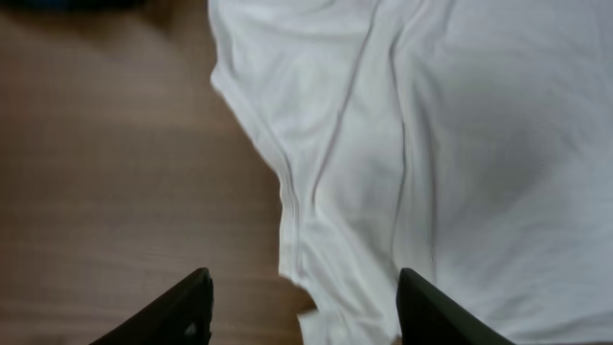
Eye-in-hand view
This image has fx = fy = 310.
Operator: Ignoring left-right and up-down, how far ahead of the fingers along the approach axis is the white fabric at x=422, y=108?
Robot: Roughly 20.5 centimeters.
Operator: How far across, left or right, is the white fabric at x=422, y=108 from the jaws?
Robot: Right: 10.5 centimeters.
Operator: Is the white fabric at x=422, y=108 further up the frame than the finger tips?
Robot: Yes.
